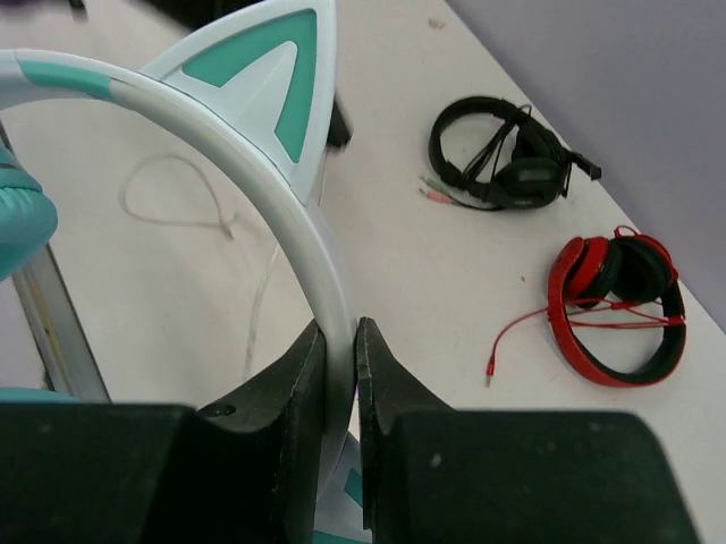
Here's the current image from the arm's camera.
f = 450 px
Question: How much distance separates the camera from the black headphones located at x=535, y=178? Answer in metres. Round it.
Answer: 0.55 m

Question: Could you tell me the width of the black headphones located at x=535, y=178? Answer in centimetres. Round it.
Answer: 19 cm

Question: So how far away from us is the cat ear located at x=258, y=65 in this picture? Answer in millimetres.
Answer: 112 mm

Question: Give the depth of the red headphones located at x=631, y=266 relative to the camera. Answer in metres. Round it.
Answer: 0.53 m

